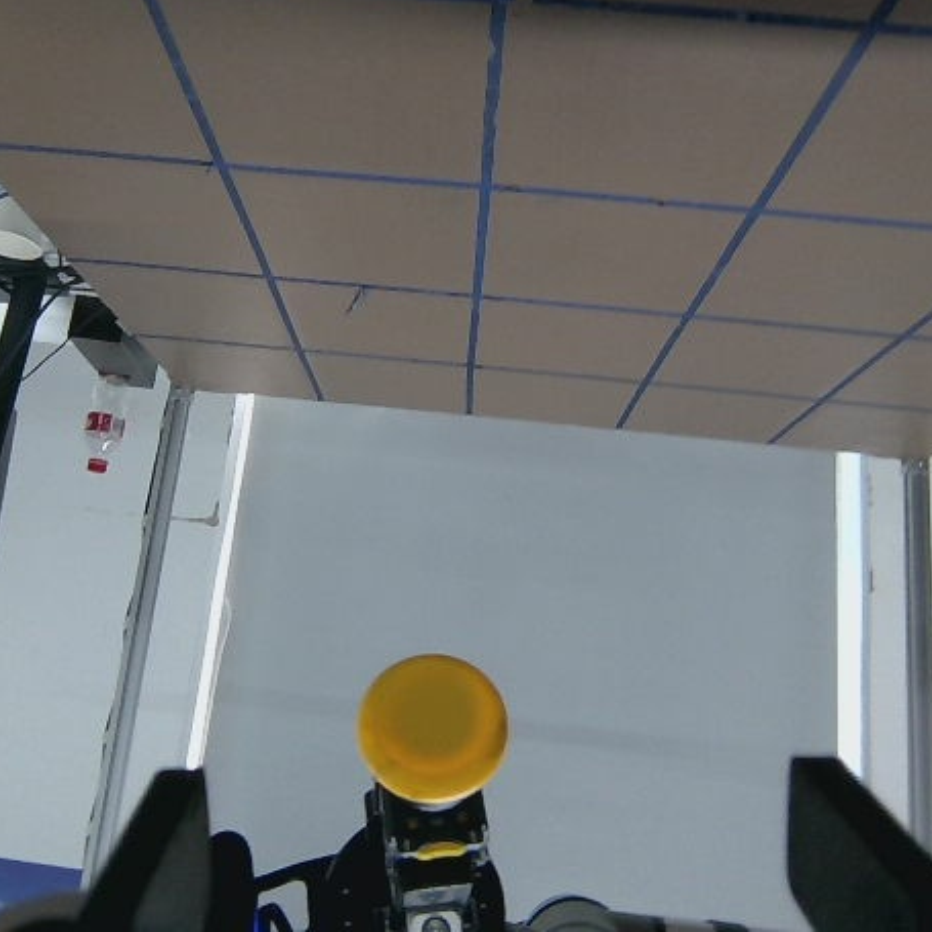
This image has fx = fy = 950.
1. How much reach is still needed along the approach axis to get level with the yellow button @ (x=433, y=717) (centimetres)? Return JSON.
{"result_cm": 14.6}
